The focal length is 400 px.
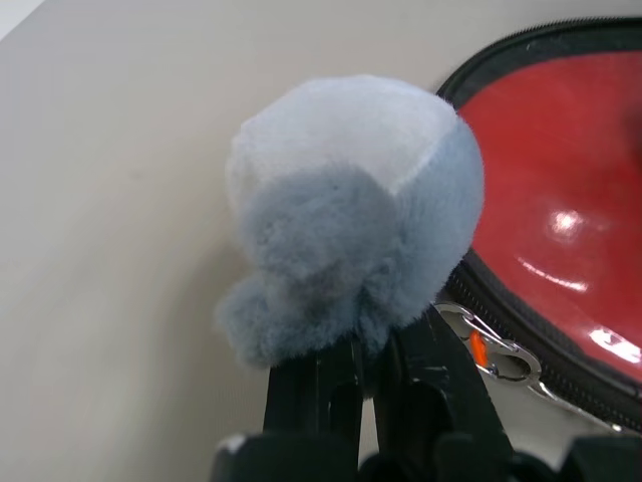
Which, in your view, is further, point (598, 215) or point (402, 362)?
point (598, 215)

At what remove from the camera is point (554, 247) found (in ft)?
0.446

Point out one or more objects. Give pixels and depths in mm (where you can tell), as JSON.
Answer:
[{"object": "grey-and-white plush pom-pom", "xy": [351, 215], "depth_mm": 64}, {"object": "small metal chain", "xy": [497, 353]}]

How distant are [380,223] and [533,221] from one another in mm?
100

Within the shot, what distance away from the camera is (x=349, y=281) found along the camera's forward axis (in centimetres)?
6.5

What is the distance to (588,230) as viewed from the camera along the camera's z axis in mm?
139

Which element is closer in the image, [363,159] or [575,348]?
[363,159]

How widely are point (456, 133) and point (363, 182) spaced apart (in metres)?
0.027

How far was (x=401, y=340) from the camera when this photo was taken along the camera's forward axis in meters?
0.065

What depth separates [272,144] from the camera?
0.264ft

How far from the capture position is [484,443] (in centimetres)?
6.0

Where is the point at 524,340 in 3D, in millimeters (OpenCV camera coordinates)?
(53, 26, 104)

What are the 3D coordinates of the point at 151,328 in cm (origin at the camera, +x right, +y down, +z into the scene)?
(-6.4, 3.2, 14.7)

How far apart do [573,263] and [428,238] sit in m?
0.091

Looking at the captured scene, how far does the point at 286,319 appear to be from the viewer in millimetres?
63

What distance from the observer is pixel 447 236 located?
2.83 inches

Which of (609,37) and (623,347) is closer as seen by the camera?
(623,347)

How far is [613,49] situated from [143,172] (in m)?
0.222
